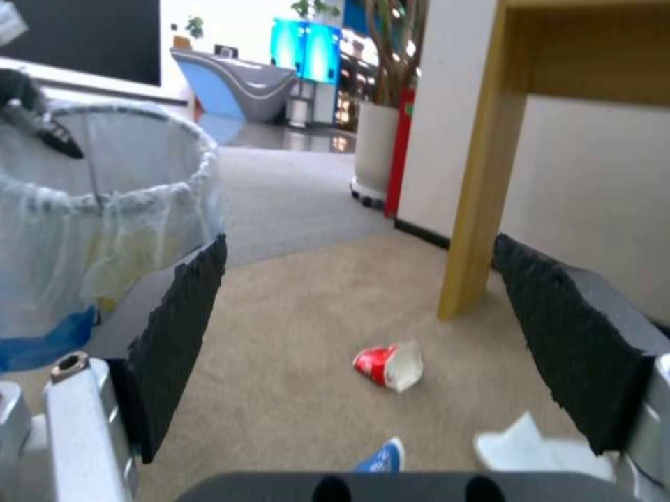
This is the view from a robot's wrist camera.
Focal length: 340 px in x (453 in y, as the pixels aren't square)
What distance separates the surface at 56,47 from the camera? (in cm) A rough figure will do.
Approximately 419 centimetres.
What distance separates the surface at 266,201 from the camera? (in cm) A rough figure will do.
Approximately 184 centimetres.
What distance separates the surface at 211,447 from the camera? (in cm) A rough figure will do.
Approximately 54 centimetres.
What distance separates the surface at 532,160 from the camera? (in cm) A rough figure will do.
Approximately 138 centimetres.
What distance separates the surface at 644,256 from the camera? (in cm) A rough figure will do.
Approximately 116 centimetres.
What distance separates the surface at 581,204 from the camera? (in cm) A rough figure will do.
Approximately 128 centimetres.
